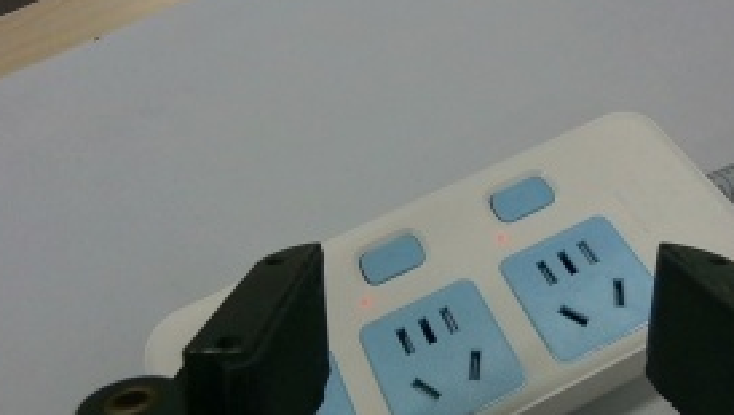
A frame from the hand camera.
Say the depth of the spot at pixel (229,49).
about 28.8 centimetres
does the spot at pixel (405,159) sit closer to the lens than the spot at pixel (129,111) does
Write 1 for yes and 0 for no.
1
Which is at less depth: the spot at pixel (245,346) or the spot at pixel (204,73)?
the spot at pixel (245,346)
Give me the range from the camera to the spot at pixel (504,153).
about 21.7 centimetres
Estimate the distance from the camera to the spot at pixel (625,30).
about 24.2 centimetres
